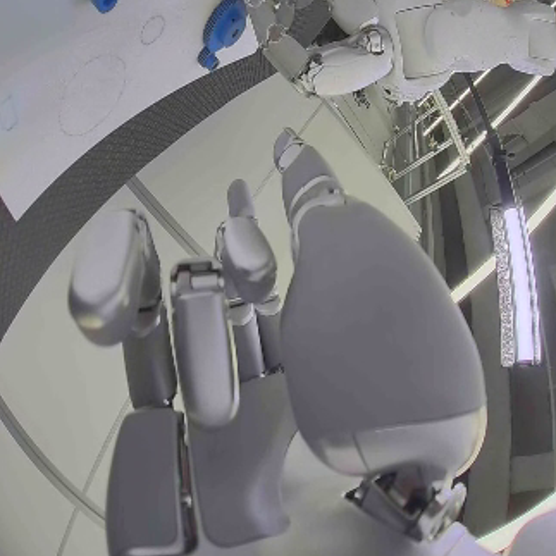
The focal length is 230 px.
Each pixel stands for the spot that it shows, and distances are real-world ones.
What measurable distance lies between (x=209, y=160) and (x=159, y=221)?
1.077ft

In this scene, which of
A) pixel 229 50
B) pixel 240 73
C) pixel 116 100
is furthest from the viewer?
pixel 240 73

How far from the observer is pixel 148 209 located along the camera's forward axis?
0.893 m

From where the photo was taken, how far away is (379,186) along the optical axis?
1366 millimetres

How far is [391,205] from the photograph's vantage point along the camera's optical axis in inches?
54.57

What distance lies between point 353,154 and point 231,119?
30.65 inches

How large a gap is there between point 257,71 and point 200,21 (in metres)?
0.346

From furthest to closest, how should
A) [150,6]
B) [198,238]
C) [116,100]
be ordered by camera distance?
[198,238] > [116,100] > [150,6]

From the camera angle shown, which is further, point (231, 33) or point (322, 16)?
point (322, 16)

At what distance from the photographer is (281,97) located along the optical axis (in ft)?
3.908

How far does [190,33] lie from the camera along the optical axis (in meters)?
0.175

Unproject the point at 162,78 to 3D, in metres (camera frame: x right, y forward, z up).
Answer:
(-0.133, 0.201, 0.168)

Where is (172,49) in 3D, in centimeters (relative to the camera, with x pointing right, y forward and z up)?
(-11.3, 17.5, 17.7)

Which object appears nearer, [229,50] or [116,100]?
[116,100]

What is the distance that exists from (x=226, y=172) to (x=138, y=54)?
99.3 cm

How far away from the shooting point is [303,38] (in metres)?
0.503

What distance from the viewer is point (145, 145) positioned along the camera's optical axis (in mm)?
294

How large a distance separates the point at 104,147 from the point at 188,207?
838 millimetres

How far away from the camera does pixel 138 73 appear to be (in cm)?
16.2

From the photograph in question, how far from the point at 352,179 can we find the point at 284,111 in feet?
1.803

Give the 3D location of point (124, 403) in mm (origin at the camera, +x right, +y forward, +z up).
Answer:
(-829, 1077, -562)

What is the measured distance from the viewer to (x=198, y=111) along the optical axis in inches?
14.76

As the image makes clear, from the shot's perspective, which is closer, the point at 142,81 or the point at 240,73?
the point at 142,81
